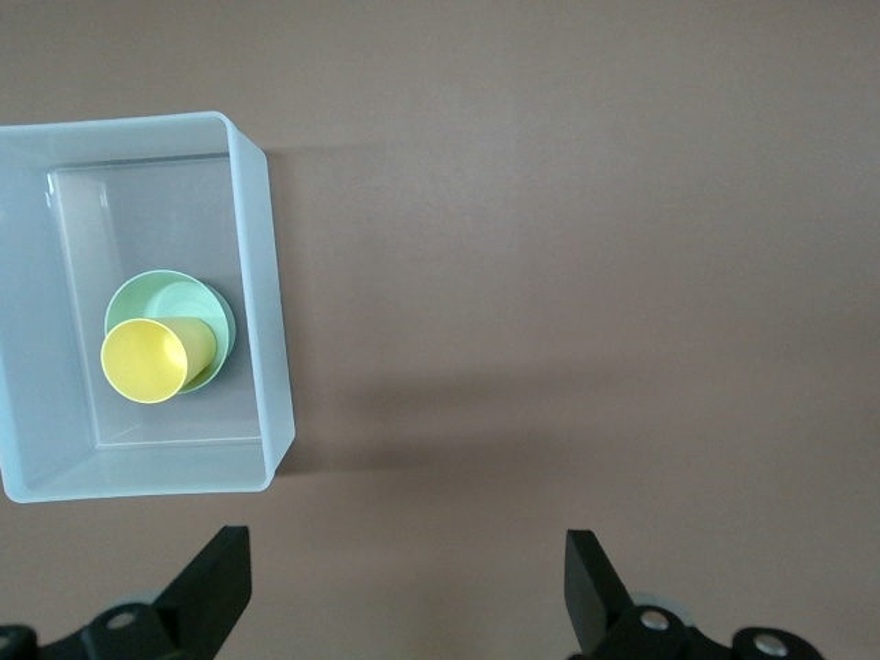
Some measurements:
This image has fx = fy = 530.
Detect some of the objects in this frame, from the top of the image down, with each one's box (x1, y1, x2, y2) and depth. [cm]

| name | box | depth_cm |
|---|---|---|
| light blue plastic bin | [0, 113, 294, 502] | 53.5 |
| mint green bowl | [104, 270, 236, 393] | 54.9 |
| yellow cup | [100, 318, 216, 404] | 48.2 |

